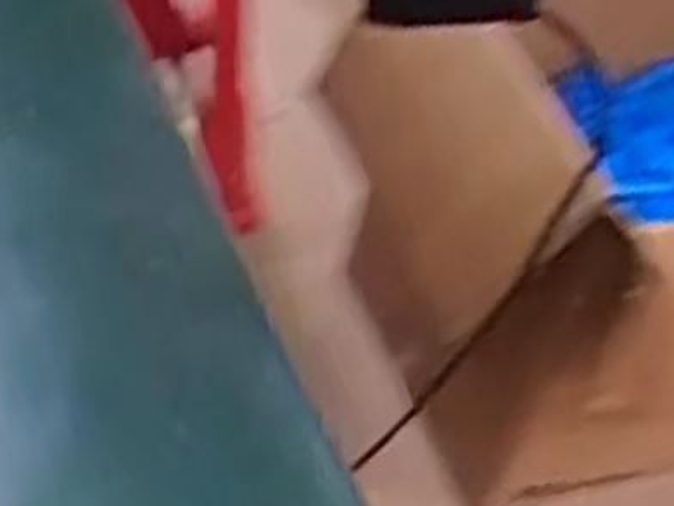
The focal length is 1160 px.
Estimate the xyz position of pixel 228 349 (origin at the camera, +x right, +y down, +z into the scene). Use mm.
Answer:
(-29, 26, 313)

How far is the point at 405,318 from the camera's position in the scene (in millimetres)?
951

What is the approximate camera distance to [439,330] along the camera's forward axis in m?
0.96

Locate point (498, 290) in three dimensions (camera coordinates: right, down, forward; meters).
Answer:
(0.129, 0.032, 0.971)

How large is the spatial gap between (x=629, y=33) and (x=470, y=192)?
0.40 metres

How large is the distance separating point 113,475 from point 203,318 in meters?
0.05

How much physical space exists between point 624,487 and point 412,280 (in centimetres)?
39.1

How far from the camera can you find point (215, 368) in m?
0.31

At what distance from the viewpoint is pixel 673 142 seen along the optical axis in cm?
123.6

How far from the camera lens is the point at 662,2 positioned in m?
1.27

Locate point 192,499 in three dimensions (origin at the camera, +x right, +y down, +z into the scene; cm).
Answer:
(-4.1, 7.1, 33.0)

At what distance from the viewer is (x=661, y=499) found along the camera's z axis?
3.933 ft

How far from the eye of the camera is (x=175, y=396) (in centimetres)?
31.3

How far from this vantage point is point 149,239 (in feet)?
1.05

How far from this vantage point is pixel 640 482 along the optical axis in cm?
119.9
